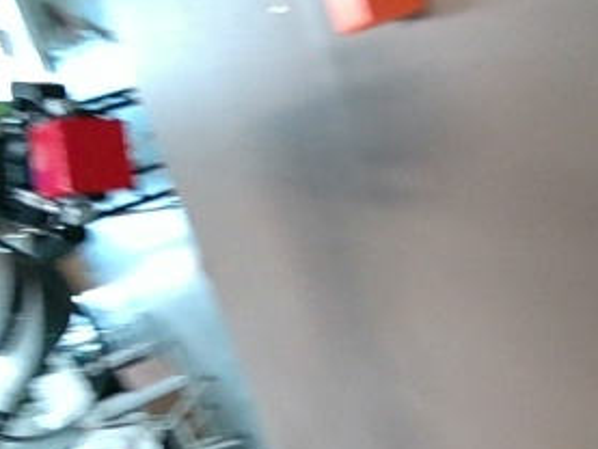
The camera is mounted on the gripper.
The surface at (37, 245) and the surface at (311, 221) differ in depth, and the closer of them is the surface at (37, 245).
Along the camera's viewing axis, the surface at (596, 236) is 0.52 m out.
The depth offset of the surface at (478, 262) relative to the surface at (588, 206) is 0.14 m.
Seen from the camera, the surface at (279, 359) lies at a depth of 1.26 m.
The surface at (335, 342) is at a depth of 1.01 m.
